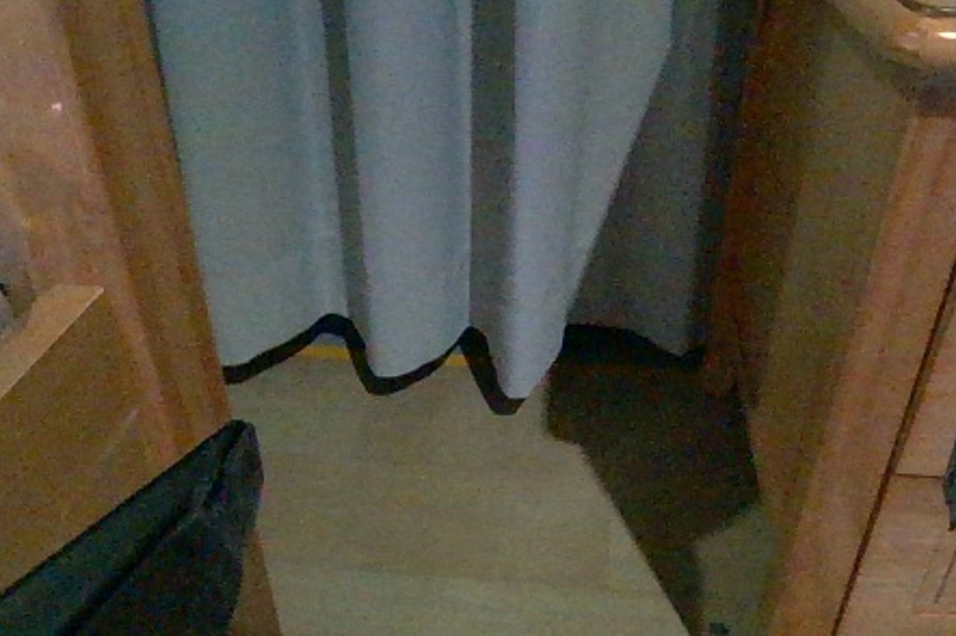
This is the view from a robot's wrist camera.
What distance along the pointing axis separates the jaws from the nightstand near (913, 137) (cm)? 25.9
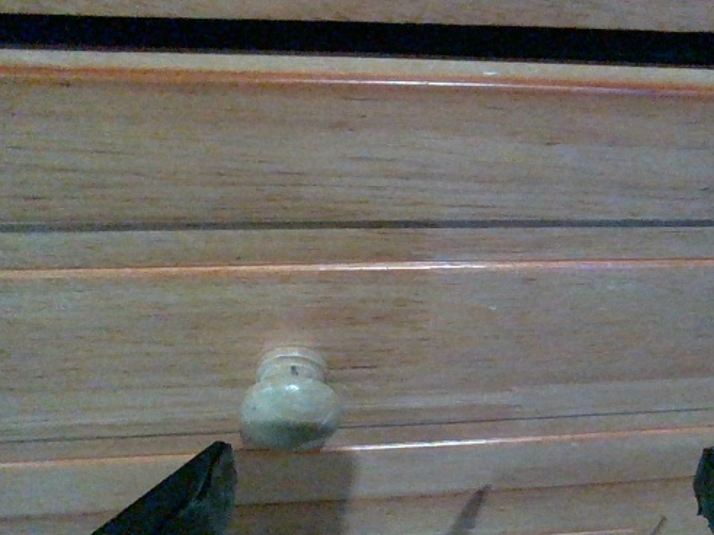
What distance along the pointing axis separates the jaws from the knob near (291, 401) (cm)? 3.0
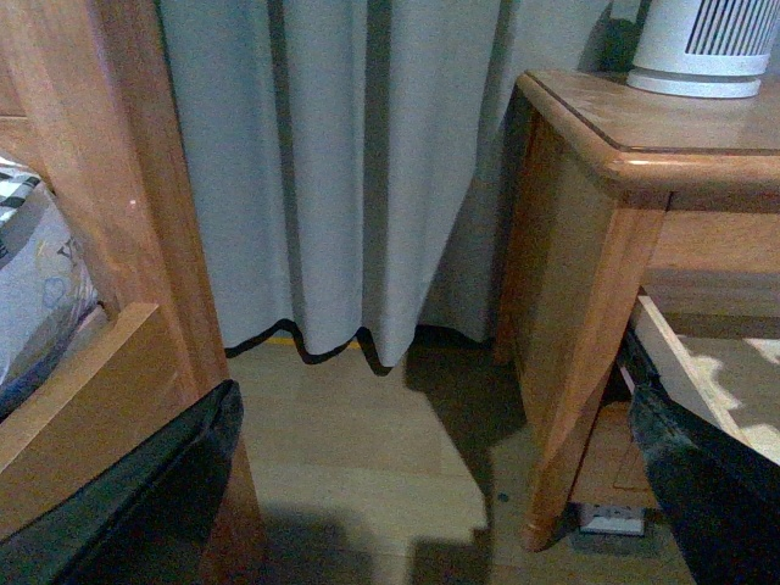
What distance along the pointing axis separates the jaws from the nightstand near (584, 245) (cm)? 30.6
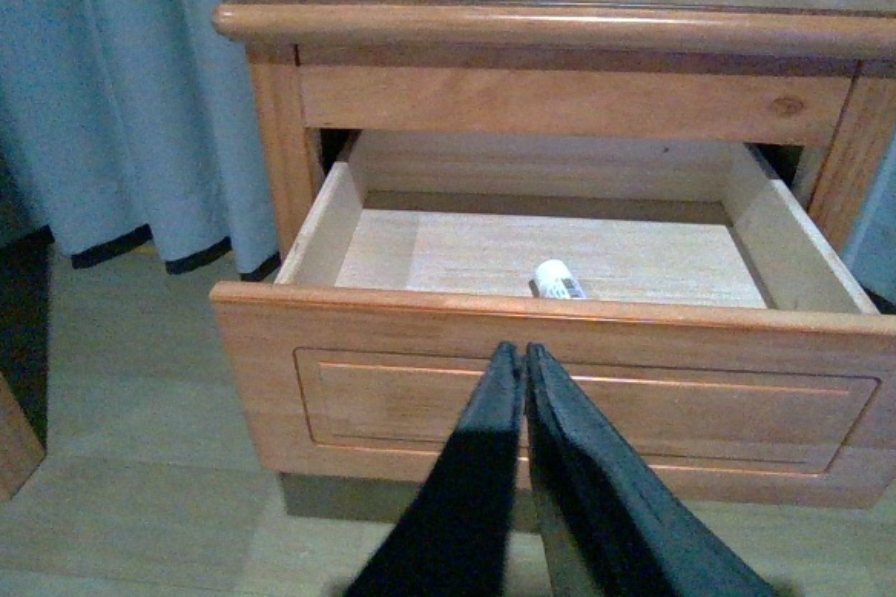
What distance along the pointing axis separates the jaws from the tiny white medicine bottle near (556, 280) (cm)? 28.9
